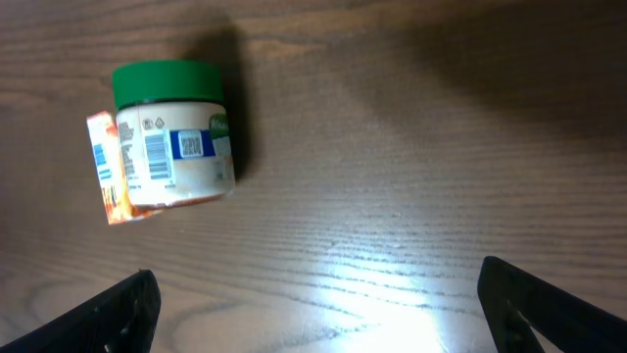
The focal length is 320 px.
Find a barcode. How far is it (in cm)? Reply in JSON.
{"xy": [155, 143], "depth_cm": 17.6}
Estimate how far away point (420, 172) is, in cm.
19.1
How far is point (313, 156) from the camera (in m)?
0.21
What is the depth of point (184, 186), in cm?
18.0
